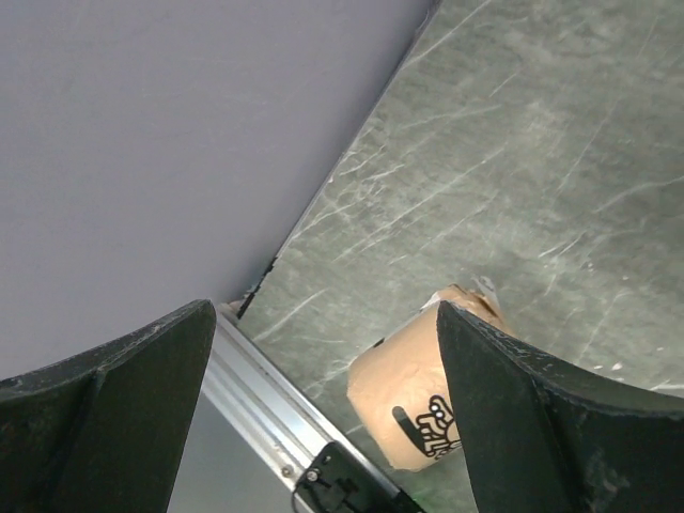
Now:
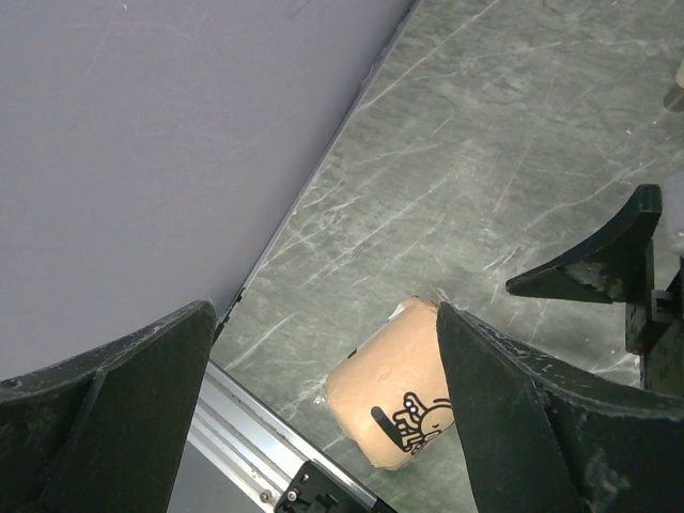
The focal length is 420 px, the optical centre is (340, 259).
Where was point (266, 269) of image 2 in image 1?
[298, 240]
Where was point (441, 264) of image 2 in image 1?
[490, 247]
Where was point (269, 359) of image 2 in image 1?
[298, 335]
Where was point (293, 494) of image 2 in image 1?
[313, 474]
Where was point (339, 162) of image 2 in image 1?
[382, 125]
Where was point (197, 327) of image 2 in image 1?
on the gripper
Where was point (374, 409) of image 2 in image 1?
[396, 409]
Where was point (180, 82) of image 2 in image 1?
[191, 34]
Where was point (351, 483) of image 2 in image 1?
[373, 470]
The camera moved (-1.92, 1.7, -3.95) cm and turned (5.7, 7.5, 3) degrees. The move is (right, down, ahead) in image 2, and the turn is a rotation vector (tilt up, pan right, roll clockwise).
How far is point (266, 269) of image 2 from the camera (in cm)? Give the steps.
In image 1: (298, 240)
Lens distortion: small
Without the rotation = (298, 240) rotated by (-5.7, -7.5, -3) degrees = (241, 286)
Parallax in x = 241 − 266 = -25 px
Pixels from centre = 241 − 340 = -99 px
Depth = (focal length × move right − pixels from centre × move ahead) / parallax = (420 × (-1.92) − (-99) × (-3.95)) / (-25) = (-806.4 − 391.05) / (-25) = -1197.45 / (-25) = 47.9 cm
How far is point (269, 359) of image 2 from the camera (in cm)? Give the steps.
In image 1: (298, 335)
Lens distortion: small
Without the rotation = (298, 335) rotated by (-5.7, -7.5, -3) degrees = (245, 385)
Parallax in y = 385 − 359 = 26 px
Pixels from centre = 385 − 259 = 126 px
Depth = (focal length × move down − pixels from centre × move ahead) / parallax = (420 × 1.7 − 126 × (-3.95)) / 26 = (714 − (-497.7)) / 26 = 1211.7 / 26 = 46.6 cm
